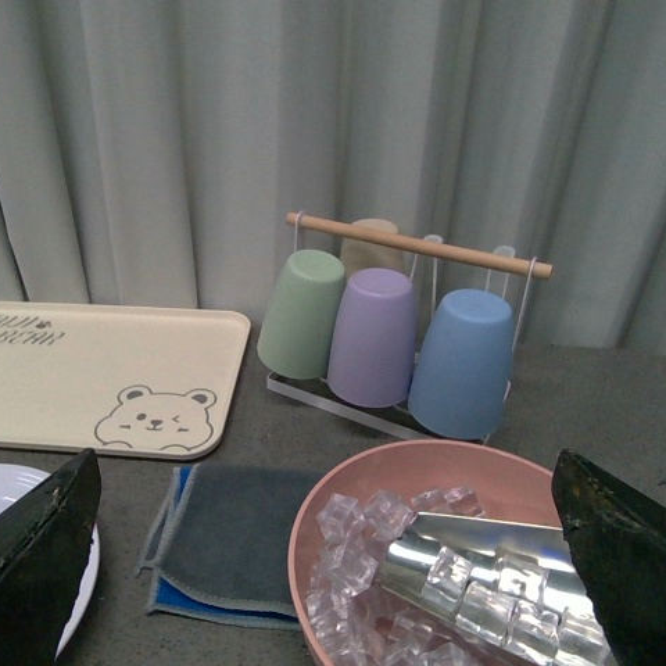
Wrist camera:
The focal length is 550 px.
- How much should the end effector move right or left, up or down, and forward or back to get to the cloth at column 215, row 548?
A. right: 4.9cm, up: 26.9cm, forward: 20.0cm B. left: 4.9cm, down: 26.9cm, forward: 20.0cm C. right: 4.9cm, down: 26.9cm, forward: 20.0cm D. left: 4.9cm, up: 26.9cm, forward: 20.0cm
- B
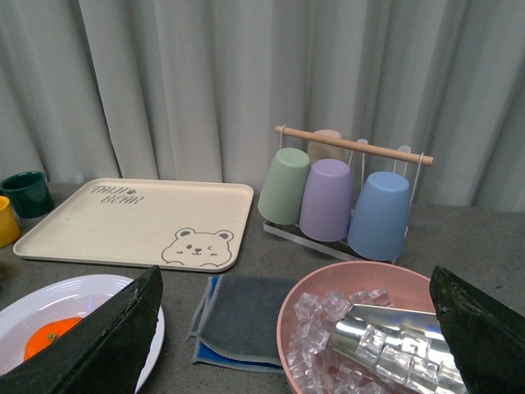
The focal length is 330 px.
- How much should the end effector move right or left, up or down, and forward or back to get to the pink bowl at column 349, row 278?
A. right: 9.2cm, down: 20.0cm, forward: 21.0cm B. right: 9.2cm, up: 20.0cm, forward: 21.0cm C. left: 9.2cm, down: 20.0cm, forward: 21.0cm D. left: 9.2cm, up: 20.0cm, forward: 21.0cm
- A
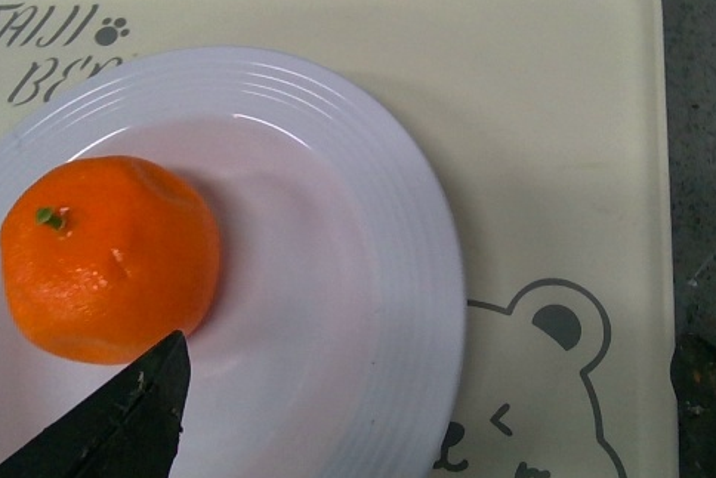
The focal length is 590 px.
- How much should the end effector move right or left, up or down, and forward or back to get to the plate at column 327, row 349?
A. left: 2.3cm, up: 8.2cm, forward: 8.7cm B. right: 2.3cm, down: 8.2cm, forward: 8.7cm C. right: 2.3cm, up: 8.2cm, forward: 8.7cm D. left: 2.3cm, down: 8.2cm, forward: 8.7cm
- D
